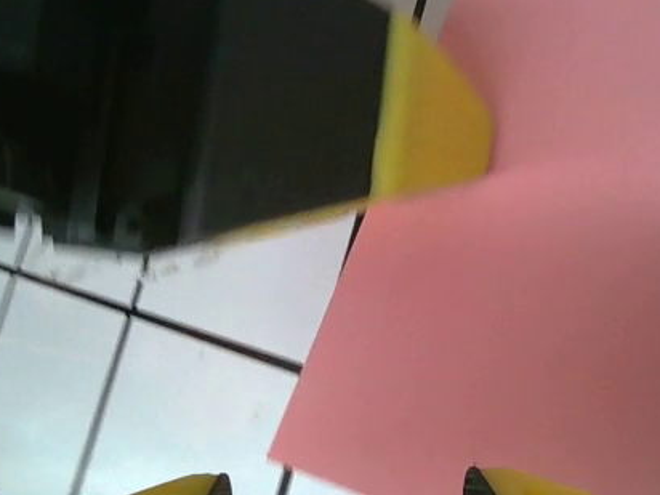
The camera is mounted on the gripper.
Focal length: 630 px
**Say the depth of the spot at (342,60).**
11.8 centimeters

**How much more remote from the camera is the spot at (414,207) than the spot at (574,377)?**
3.9 centimeters

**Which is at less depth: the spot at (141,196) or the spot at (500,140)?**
the spot at (141,196)

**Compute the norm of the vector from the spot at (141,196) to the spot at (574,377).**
11.3 centimeters

